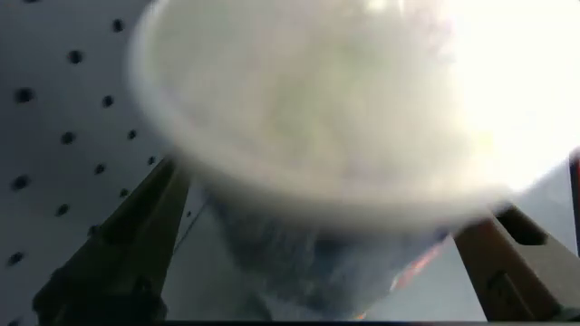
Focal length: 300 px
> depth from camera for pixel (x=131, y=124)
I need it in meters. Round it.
approx. 0.17m
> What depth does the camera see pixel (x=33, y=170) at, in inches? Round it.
approx. 5in
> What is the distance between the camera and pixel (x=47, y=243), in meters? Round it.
approx. 0.14m
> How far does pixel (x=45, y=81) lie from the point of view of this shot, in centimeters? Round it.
approx. 12cm
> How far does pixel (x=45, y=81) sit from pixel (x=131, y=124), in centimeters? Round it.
approx. 5cm
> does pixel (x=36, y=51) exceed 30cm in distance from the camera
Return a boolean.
false
